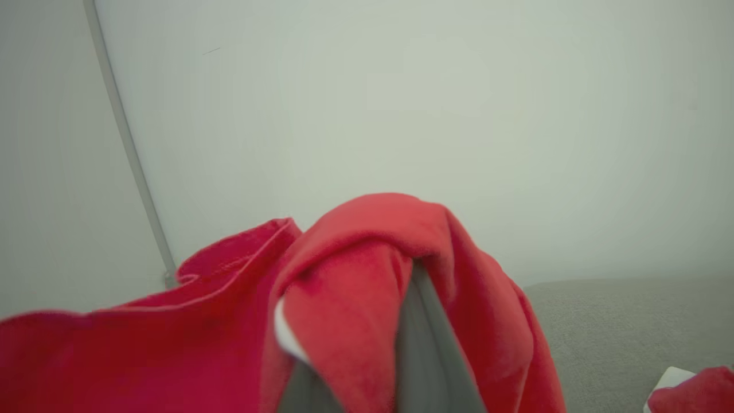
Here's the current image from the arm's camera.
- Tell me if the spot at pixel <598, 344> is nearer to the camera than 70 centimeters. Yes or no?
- yes
